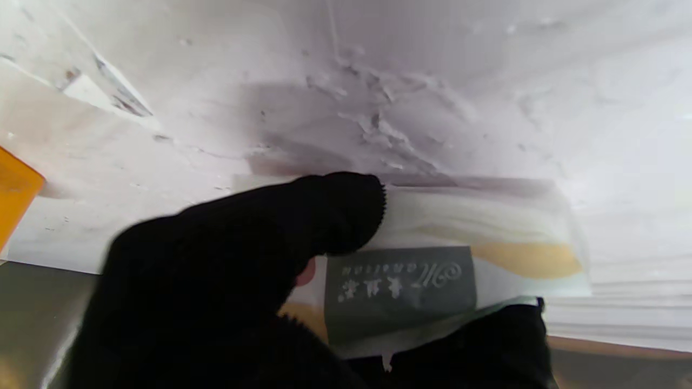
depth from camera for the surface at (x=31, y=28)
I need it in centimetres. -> 7.1 centimetres
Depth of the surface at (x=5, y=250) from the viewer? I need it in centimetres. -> 38.7 centimetres
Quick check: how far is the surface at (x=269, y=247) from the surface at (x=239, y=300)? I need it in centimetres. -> 1.3 centimetres
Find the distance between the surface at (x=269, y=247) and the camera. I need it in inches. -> 2.6 inches
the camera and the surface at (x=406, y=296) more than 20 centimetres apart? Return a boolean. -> false
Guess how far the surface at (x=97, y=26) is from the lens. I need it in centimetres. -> 6.8 centimetres
